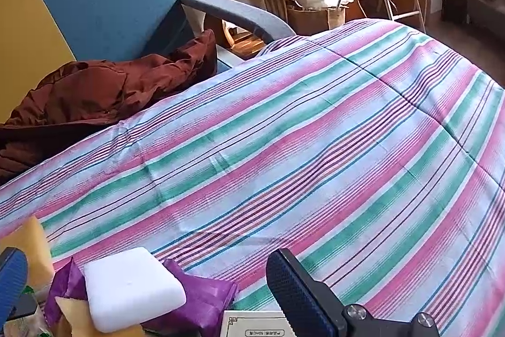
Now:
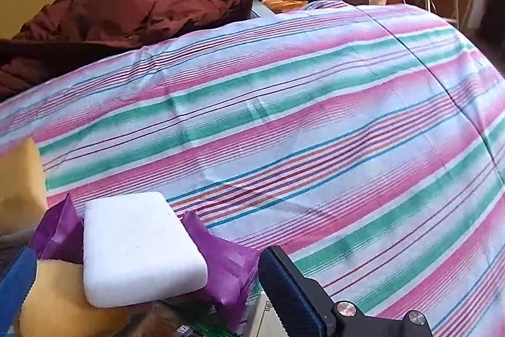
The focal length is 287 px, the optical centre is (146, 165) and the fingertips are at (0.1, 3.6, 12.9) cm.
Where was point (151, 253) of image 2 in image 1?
[141, 286]
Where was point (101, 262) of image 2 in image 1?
[102, 298]
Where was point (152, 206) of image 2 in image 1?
[139, 255]
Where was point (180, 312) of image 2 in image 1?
out of view
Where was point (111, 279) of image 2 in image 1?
[111, 308]
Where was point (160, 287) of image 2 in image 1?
[149, 310]
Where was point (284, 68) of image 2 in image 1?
[242, 119]
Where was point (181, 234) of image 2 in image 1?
[163, 271]
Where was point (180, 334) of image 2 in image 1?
out of view
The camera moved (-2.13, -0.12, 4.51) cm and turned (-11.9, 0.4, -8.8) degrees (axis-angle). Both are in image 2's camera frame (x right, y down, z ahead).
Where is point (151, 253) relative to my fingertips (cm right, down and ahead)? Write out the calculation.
Same point in image 1: (141, 286)
Lens distortion: too large to triangulate
Depth ≈ 12.9 cm
Right of the camera = (x − centre x) × depth / focal length = (151 − 146) × 12.9 / 287 = 0.2 cm
Down from the camera = (y − centre y) × depth / focal length = (253 − 165) × 12.9 / 287 = 4.0 cm
Offset = (right, down, depth) − fingertips = (0.2, 4.0, 12.9) − (0.1, 3.6, 12.9) = (0.1, 0.4, 0.0) cm
Between the fingers? yes
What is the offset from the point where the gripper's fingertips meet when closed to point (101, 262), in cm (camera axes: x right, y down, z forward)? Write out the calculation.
Same point in image 1: (102, 298)
Lens distortion: too large to triangulate
Depth ≈ 12.5 cm
Right of the camera ≈ -2.1 cm
Down from the camera ≈ 4.4 cm
Offset = (right, down, depth) − fingertips = (-2.1, 4.4, 12.5) − (0.1, 3.6, 12.9) = (-2.2, 0.8, -0.4) cm
Between the fingers? maybe
